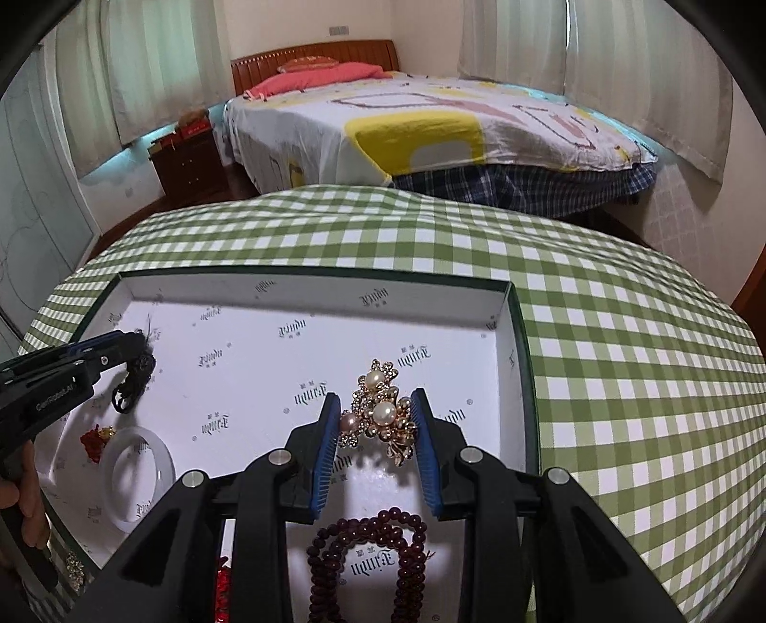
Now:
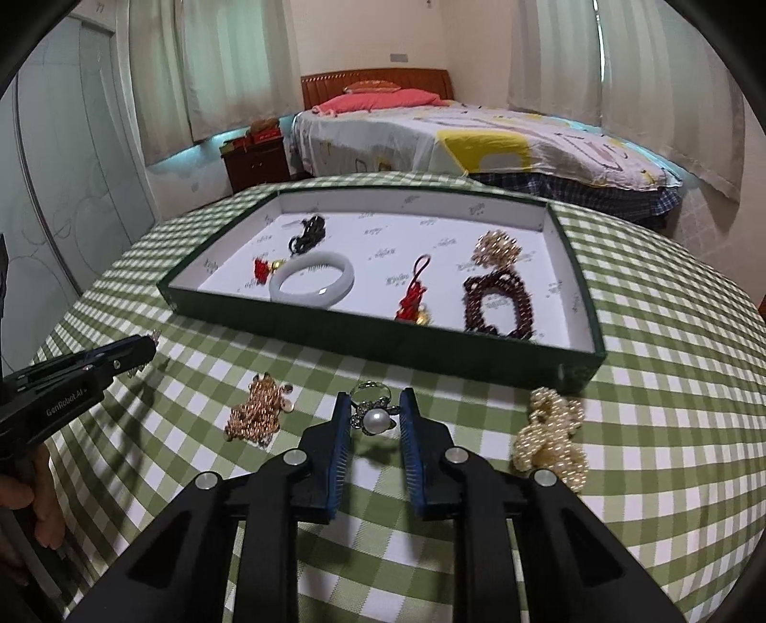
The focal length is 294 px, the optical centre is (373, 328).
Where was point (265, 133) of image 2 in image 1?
[194, 127]
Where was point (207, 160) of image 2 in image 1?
[138, 162]
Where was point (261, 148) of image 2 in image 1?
[189, 143]
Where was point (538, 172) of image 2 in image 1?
[495, 163]
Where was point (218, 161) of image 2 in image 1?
[147, 163]
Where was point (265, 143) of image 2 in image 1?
[194, 137]
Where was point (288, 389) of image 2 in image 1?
out of view
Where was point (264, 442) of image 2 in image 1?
out of view
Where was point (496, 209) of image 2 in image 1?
[409, 297]
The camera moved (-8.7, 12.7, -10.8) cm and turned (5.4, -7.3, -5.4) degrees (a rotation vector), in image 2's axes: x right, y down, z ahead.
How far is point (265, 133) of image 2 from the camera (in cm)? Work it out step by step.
Match in image 1: (194, 127)
Lens distortion: too large to triangulate
Depth by eye ≈ 166.0 cm
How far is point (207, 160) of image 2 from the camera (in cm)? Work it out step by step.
Match in image 1: (138, 162)
Lens distortion: too large to triangulate
Depth by eye ≈ 181.7 cm
